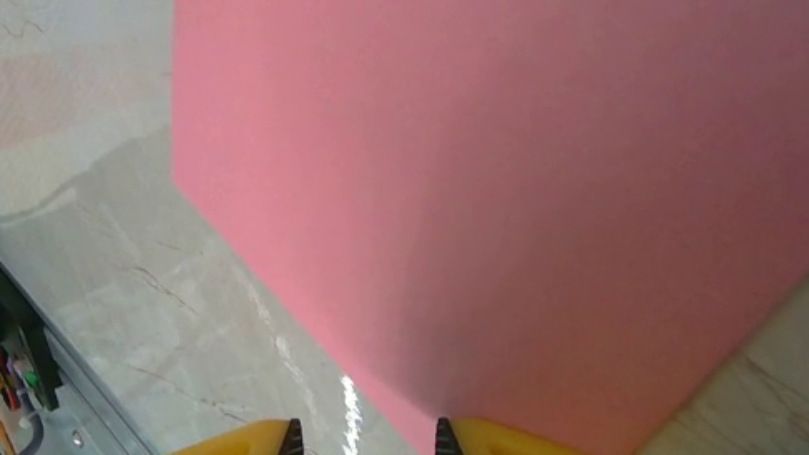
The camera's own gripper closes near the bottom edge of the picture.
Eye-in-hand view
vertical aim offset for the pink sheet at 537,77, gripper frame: Up by 2 inches.
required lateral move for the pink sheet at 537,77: Right.
